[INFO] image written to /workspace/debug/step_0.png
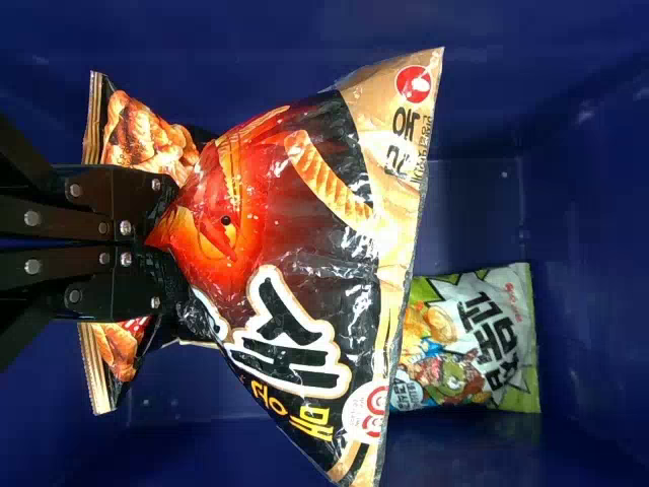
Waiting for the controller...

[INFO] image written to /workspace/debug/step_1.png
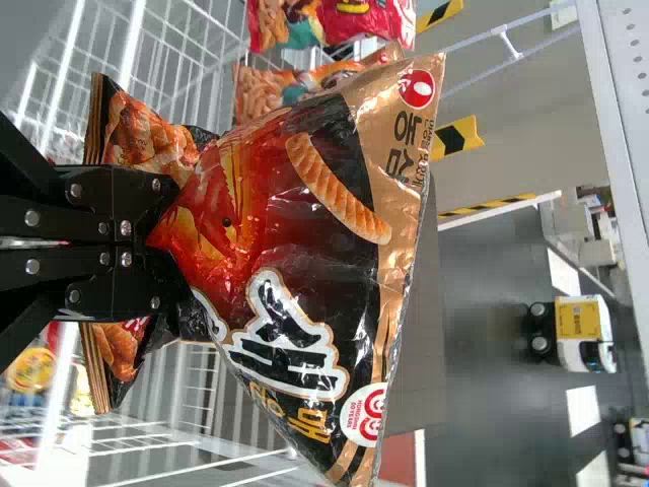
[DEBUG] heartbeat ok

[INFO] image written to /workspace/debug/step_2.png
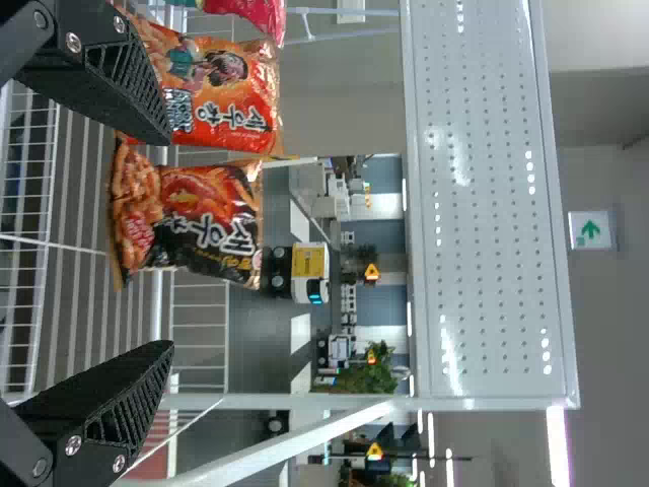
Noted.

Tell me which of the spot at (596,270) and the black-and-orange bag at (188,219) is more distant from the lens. The spot at (596,270)
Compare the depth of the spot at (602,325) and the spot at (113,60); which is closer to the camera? The spot at (113,60)
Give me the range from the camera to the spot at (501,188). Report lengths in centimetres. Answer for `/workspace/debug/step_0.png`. 32.4 cm
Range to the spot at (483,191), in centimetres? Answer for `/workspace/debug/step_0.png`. 32.3 cm
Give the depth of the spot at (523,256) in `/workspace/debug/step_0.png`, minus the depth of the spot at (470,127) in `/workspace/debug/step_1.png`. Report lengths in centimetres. -121.6 cm
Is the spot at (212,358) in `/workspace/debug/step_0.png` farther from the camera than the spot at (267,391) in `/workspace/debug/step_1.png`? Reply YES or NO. YES
